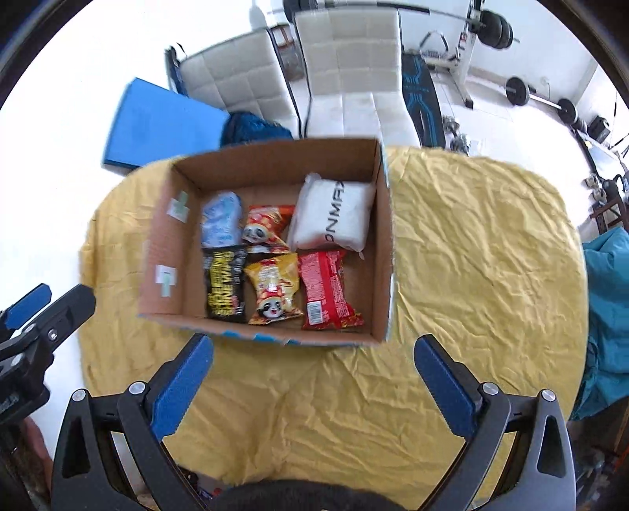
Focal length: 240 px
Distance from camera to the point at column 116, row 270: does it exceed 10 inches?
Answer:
Yes.
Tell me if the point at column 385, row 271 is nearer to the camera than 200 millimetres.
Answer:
No.
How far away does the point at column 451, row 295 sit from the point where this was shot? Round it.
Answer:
33 centimetres.
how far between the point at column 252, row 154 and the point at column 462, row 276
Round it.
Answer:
37 centimetres.
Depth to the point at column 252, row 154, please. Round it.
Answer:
33 centimetres.
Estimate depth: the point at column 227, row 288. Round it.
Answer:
36 centimetres.
